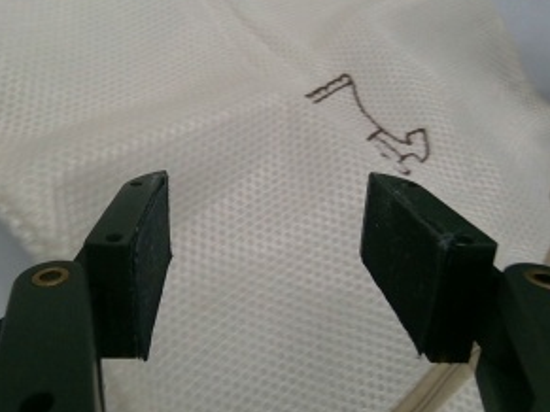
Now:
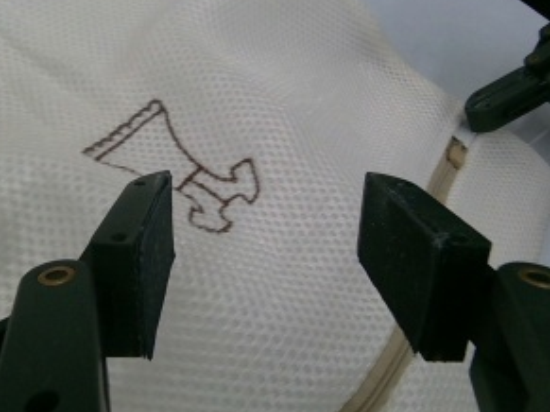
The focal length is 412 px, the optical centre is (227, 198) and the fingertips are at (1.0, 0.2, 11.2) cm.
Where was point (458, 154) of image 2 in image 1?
out of view
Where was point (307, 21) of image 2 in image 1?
[457, 39]
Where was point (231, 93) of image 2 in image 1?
[408, 78]
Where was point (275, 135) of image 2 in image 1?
[444, 114]
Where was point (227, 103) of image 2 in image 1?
[405, 84]
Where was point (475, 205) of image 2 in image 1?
out of view
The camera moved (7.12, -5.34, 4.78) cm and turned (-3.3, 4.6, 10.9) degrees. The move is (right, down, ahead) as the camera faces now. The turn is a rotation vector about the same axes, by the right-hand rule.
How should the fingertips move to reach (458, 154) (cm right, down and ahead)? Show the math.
In image 1: out of view, so can't triangulate
Depth ≈ 26.6 cm
Right of the camera ≈ 15.1 cm
Down from the camera ≈ -2.9 cm
From the fingertips = (right, down, depth) - fingertips = (15.1, -2.9, 26.6) - (1.0, 0.2, 11.2) = (14.1, -3.1, 15.4) cm
Between the fingers? no
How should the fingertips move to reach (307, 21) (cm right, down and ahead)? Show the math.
In image 1: (457, 39)
Lens distortion: small
With the camera's turn undone = (457, 39) rotated by (3.3, -4.6, -10.9) degrees = (386, -20)
Parallax in x = 386 - 307 = 79 px
Pixels from centre = 386 - 227 = 159 px
Depth = (focal length × move right - pixels from centre × move ahead) / parallax = (412 × 7.12 - 159 × 4.78) / 79 = (2933.44 - 760.02) / 79 = 2173.42 / 79 = 27.5 cm
Right of the camera = (x - centre x) × depth / focal length = (307 - 227) × 27.5 / 412 = 5.3 cm
Down from the camera = (y - centre y) × depth / focal length = (21 - 198) × 27.5 / 412 = -11.8 cm
From the fingertips = (right, down, depth) - fingertips = (5.3, -11.8, 27.5) - (1.0, 0.2, 11.2) = (4.3, -12.0, 16.3) cm
Between the fingers? no
